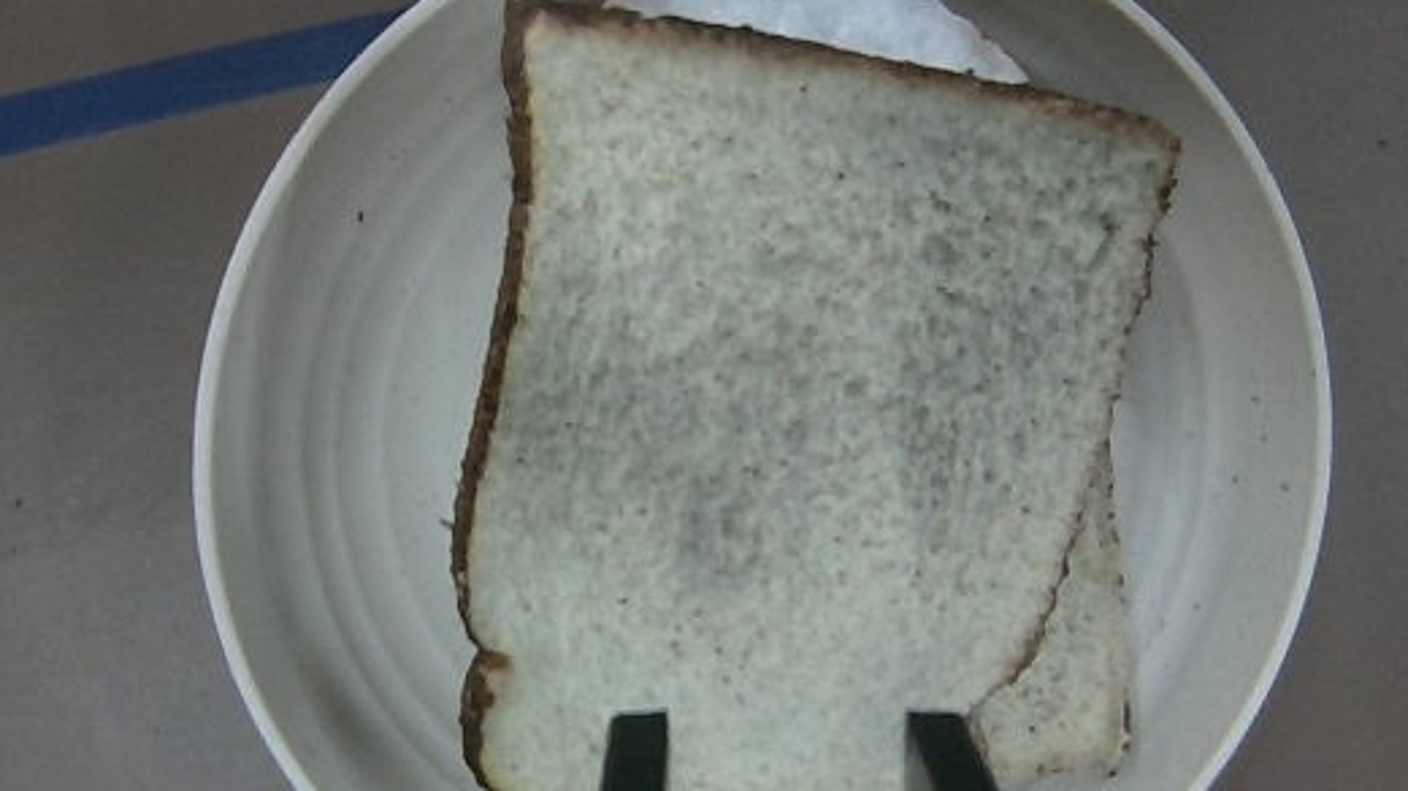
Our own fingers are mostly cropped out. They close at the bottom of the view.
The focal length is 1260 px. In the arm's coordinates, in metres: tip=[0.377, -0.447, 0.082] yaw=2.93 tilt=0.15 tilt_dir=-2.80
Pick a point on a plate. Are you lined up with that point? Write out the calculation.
Plate: pixel (347, 337)
Where the gripper would land: (730, 678)
Offset right in the picture ≈ -0.063 m
Offset up in the picture ≈ 0.057 m
Picture right, in the arm's axes = (cos(yaw), sin(yaw)) = (cos(2.93), sin(2.93)) = (-0.978, 0.210)
Picture up, in the arm's axes = (-sin(yaw), cos(yaw)) = (-0.210, -0.978)
Move = offset right × picture right + offset up × picture up = -0.063 × (-0.978, 0.210) + 0.057 × (-0.210, -0.978) = (0.050, -0.069) m
Target = tip + move = (0.377, -0.447) + (0.050, -0.069) = (0.427, -0.516) m
Distance to move = √(0.050² + (-0.069)²) = 0.085 m
Lined up (within 0.02 m)? 0.085 ≥ 0.02, so no
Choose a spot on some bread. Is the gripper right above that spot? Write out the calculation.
Bread: pixel (824, 288)
Where the gripper would land: (730, 678)
Offset right in the picture ≈ 0.014 m
Offset up in the picture ≈ 0.063 m
Picture right, in the arm's axes = (cos(yaw), sin(yaw)) = (cos(2.93), sin(2.93)) = (-0.978, 0.210)
Picture up, in the arm's axes = (-sin(yaw), cos(yaw)) = (-0.210, -0.978)
Move = offset right × picture right + offset up × picture up = 0.014 × (-0.978, 0.210) + 0.063 × (-0.210, -0.978) = (-0.027, -0.059) m
Target = tip + move = (0.377, -0.447) + (-0.027, -0.059) = (0.350, -0.506) m
Distance to move = √((-0.027)² + (-0.059)²) = 0.065 m
Lined up (within 0.02 m)? 0.065 ≥ 0.02, so no
